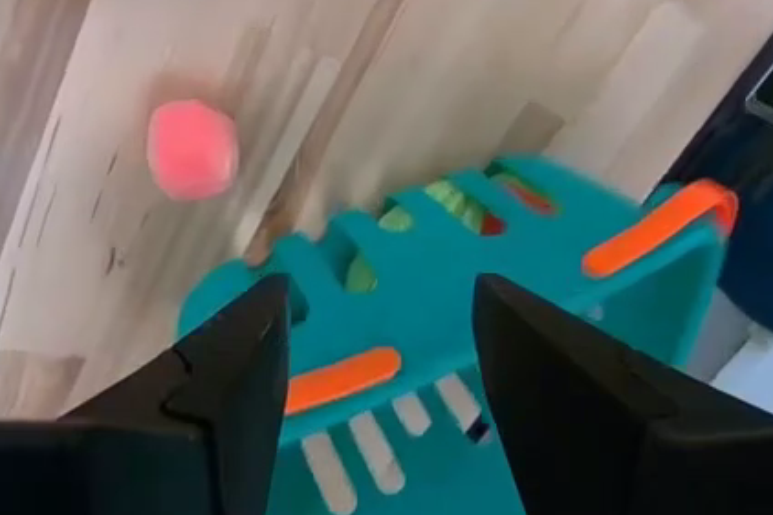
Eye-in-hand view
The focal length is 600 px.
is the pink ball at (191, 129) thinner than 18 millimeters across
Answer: No.
